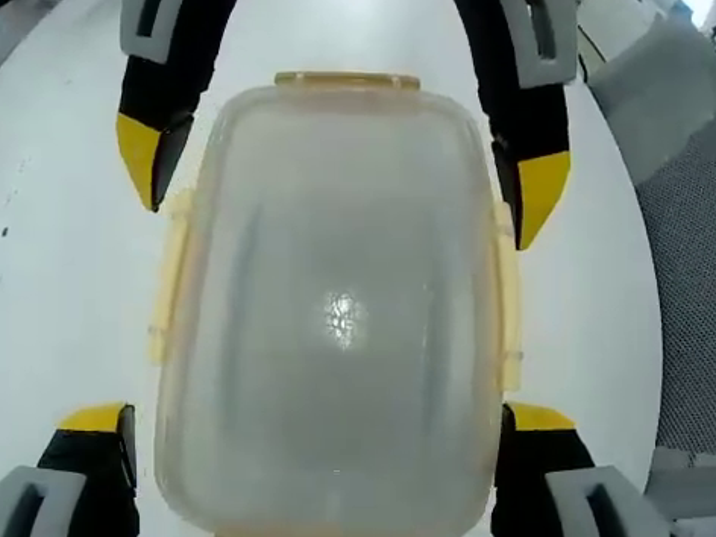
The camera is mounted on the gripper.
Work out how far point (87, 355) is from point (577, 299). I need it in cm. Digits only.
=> 31.5
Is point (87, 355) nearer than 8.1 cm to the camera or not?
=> No.
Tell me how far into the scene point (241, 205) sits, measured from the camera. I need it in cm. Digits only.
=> 14.5
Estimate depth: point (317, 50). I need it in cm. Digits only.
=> 22.3
